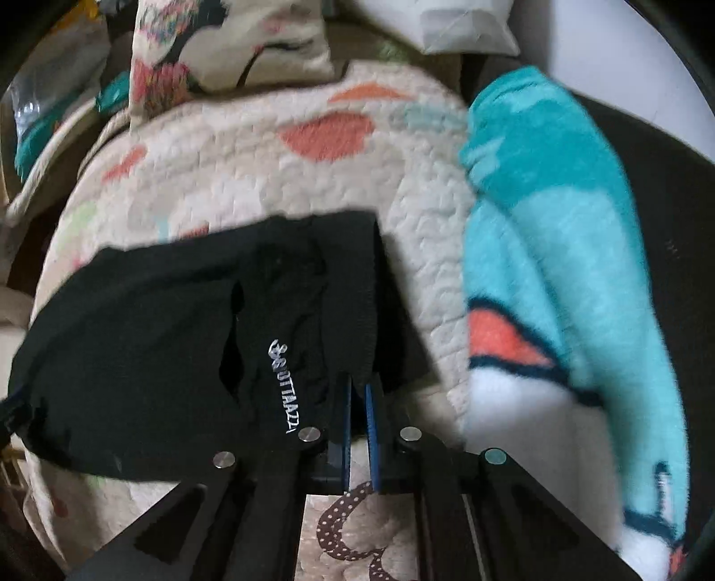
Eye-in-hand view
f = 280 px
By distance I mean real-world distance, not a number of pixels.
[INFO] range the point at column 432, row 343 to the point at column 497, row 254: 69 mm
[INFO] the point at column 386, row 534 depth value: 119 mm
[INFO] foreground pick, the point at column 371, row 153 vs the point at column 497, row 254: the point at column 497, row 254
[INFO] nearer of the point at column 432, row 343 and the point at column 453, row 114: the point at column 432, row 343
[INFO] Distance (the point at column 386, row 534, the point at column 453, row 114): 400 mm
[INFO] depth of the point at column 131, row 345: 150 mm
[INFO] measured depth of the point at column 184, row 452: 128 mm
